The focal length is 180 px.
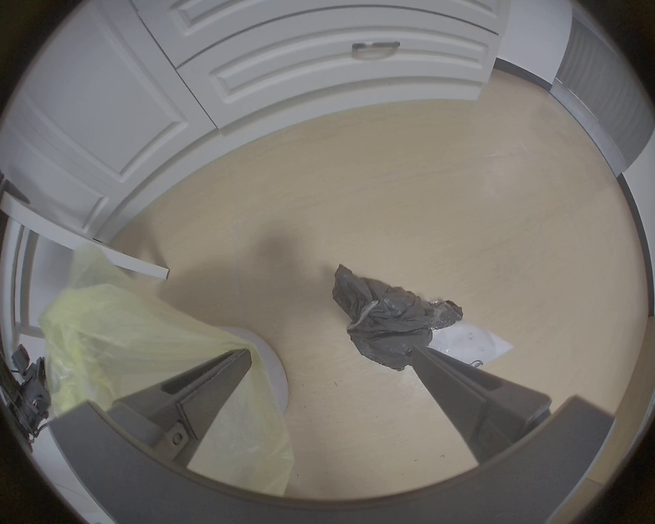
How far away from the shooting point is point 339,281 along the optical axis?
177 mm

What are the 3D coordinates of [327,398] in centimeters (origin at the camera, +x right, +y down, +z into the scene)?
(0.0, 20.2, 22.1)

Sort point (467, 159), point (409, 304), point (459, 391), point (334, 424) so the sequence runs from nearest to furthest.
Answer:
point (459, 391) → point (409, 304) → point (334, 424) → point (467, 159)

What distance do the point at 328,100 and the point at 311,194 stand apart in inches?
10.81

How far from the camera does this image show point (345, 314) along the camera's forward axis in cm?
25.3

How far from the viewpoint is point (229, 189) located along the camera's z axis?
1.186 ft

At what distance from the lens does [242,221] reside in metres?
0.327

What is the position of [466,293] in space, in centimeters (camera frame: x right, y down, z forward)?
(21.6, 4.9, 22.9)

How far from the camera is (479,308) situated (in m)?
0.218

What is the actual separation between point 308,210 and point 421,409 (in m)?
0.370

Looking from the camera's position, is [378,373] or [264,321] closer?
[378,373]

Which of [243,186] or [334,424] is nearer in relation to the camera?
[334,424]

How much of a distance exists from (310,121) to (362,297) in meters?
0.459

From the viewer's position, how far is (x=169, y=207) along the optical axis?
39.7cm

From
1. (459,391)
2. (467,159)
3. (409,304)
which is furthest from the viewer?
(467,159)

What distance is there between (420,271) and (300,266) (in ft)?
0.618

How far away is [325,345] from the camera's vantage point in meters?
0.244

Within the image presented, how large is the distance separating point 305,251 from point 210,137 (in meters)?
0.404

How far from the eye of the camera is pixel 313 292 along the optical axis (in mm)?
269

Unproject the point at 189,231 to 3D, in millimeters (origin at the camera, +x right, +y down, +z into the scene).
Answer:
(-325, -71, 350)

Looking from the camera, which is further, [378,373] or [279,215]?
[279,215]

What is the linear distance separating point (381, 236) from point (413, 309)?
144 millimetres

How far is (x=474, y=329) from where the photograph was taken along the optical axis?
0.157 metres
